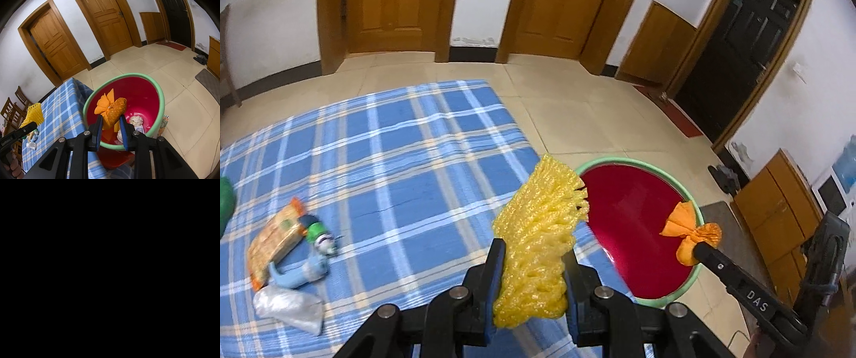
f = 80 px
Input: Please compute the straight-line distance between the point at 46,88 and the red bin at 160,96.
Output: 7.3 ft
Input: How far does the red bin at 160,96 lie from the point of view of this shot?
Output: 0.6 ft
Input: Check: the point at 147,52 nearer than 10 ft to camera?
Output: Yes
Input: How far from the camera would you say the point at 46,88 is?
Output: 5.4 ft
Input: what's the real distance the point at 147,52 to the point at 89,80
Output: 4.2 ft
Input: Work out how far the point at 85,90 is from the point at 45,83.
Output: 5.7 ft
